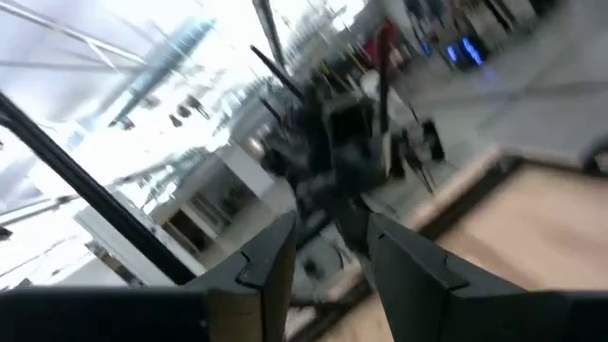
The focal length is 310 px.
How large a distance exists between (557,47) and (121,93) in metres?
4.557

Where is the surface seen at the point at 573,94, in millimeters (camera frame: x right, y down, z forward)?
(1983, -564, 2254)

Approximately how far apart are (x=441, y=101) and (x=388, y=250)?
15.917 feet

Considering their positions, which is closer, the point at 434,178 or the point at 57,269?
the point at 434,178

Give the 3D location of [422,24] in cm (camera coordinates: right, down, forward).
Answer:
(185.4, -229.0, 478.5)

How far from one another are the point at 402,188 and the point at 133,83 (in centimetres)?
312.5

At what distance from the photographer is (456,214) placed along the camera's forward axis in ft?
2.265

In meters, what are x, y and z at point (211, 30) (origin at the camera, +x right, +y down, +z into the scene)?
(-1.026, -1.561, 3.418)

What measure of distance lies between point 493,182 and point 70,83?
145.33 inches

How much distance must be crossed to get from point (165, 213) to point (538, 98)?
4.799 metres

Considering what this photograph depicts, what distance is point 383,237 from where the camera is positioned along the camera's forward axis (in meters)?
0.087

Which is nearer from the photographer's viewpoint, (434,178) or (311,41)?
(434,178)

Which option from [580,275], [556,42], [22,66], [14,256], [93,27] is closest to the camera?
[580,275]

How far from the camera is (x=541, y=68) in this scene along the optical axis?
2.905 meters

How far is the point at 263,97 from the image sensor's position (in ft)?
15.707

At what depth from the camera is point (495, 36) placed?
4.340 meters

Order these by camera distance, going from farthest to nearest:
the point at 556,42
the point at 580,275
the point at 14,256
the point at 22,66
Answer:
the point at 14,256
the point at 556,42
the point at 22,66
the point at 580,275

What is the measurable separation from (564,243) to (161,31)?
3936mm

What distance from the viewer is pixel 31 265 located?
14.114 ft

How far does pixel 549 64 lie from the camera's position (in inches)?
113.15

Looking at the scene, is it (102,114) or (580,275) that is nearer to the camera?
(580,275)

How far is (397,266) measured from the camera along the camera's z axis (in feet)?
0.259

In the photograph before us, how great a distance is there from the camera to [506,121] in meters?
2.678
